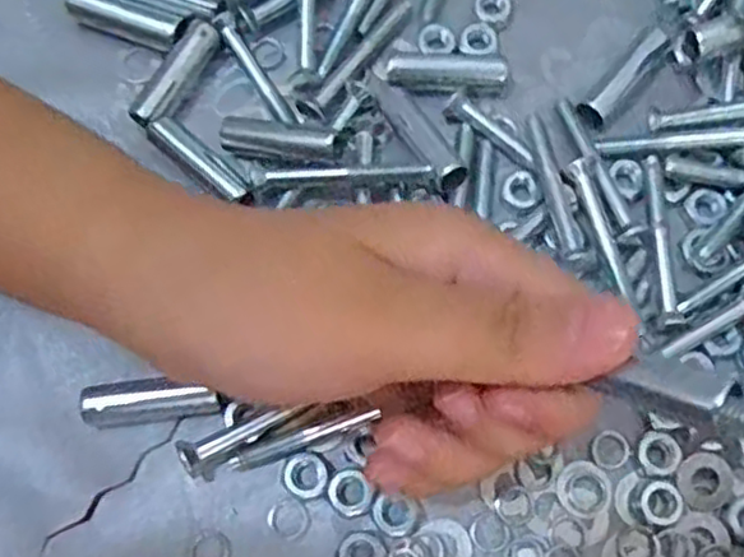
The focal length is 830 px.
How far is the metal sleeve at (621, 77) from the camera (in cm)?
27.8
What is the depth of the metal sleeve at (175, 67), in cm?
27.2
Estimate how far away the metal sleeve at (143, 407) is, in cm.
24.4
